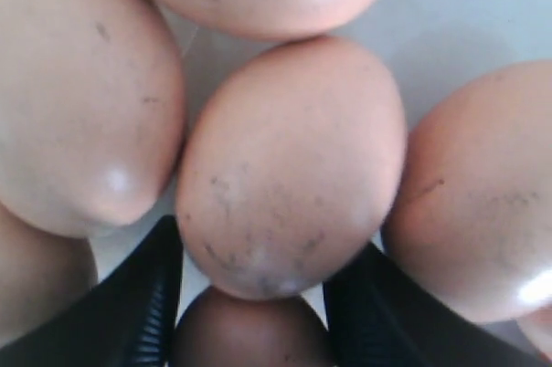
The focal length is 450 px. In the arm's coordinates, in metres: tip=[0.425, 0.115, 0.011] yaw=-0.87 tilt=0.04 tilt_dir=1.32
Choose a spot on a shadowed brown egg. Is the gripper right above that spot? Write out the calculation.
Shadowed brown egg: pixel (250, 334)
Where the gripper would land: (256, 248)
Offset right in the picture ≈ 0.000 m
Offset up in the picture ≈ 0.004 m
Picture right, in the arm's axes = (cos(yaw), sin(yaw)) = (cos(-0.87), sin(-0.87)) = (0.645, -0.764)
Picture up, in the arm's axes = (-sin(yaw), cos(yaw)) = (0.764, 0.645)
Move = offset right · picture right + offset up · picture up = 0.000 · (0.645, -0.764) + 0.004 · (0.764, 0.645) = (0.003, 0.003) m
Target = tip + move = (0.425, 0.115) + (0.003, 0.003) = (0.428, 0.118) m
Distance to move = √(0.003² + 0.003²) = 0.004 m
Lined up (within 0.02 m)? 0.004 < 0.02, so yes
